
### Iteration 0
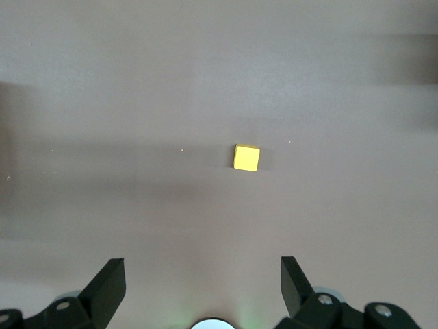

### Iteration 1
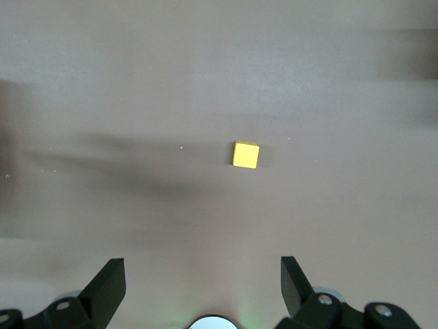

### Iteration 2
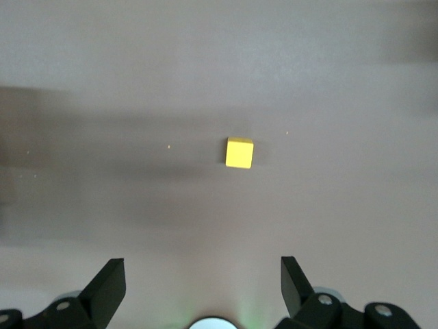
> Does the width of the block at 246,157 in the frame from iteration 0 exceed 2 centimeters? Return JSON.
{"estimate": true}
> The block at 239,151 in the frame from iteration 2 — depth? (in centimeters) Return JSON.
{"estimate_cm": 51.4}
